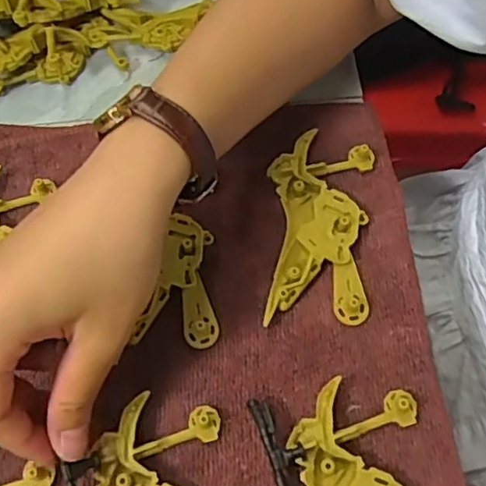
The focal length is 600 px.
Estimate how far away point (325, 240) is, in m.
0.30
